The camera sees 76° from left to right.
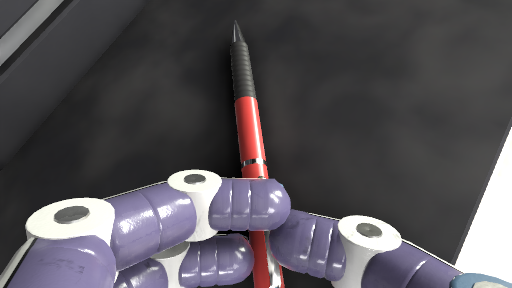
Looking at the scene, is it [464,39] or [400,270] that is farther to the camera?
[464,39]

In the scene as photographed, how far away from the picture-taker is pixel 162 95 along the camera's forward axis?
167 millimetres

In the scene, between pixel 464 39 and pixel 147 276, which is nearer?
pixel 147 276

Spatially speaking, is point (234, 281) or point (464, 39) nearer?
point (234, 281)

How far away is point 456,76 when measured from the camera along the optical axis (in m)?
0.133

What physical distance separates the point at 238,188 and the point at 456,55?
0.109m

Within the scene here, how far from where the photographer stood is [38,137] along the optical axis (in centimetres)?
17.6

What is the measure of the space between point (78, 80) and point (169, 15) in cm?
6.4

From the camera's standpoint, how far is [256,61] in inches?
6.37

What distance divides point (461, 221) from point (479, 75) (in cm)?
6.0

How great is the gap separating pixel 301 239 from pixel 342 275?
0.015 meters

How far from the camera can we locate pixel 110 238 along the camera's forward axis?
0.246ft

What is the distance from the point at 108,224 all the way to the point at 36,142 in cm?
13.2

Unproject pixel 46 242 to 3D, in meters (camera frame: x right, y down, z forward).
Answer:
(-0.041, 0.019, 0.065)

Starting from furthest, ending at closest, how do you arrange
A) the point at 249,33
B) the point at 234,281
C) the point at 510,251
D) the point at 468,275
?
the point at 510,251
the point at 249,33
the point at 234,281
the point at 468,275

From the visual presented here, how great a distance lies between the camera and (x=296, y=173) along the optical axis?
0.131m

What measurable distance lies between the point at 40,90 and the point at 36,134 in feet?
0.078

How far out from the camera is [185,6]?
0.634ft

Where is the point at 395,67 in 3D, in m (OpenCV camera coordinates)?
(0.060, -0.033, 0.141)

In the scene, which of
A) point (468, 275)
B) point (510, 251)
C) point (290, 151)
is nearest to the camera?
point (468, 275)

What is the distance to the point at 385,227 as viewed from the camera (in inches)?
3.95

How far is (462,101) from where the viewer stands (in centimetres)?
12.8

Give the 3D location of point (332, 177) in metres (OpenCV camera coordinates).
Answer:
(0.030, 0.013, 0.127)
